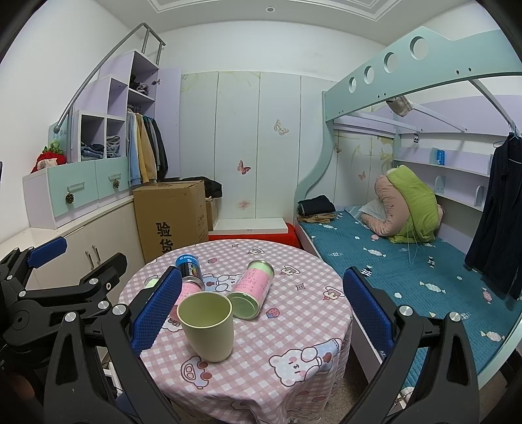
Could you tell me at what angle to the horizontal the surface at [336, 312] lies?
0 deg
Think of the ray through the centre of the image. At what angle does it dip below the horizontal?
16 deg
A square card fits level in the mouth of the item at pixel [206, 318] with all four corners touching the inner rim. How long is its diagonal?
7 centimeters
